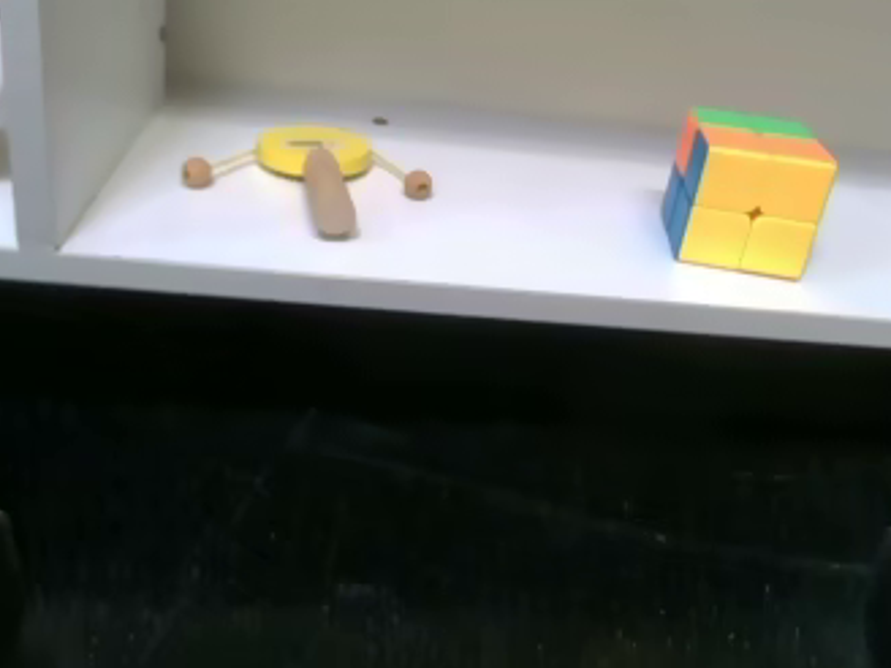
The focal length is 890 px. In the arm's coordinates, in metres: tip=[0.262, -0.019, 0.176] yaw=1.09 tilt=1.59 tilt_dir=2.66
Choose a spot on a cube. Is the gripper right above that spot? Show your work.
Cube: pixel (753, 167)
Going straight down, the gripper lands: below the image
Gap right in the image ~ 0.111 m
Gap up in the image ~ 0.228 m
Image right, in the arm's axes = (cos(yaw), sin(yaw)) = (cos(1.09), sin(1.09)) = (0.462, 0.887)
Image up, in the arm's axes = (-sin(yaw), cos(yaw)) = (-0.887, 0.462)
Move = gap right * image right + gap up * image up = 0.111 * (0.462, 0.887) + 0.228 * (-0.887, 0.462) = (-0.151, 0.204) m
Target = tip + move = (0.262, -0.019) + (-0.151, 0.204) = (0.111, 0.185) m
Distance to move = sqrt((-0.151)**2 + 0.204**2) = 0.254 m
Lined up (within 0.02 m)? 0.254 >= 0.02, so no
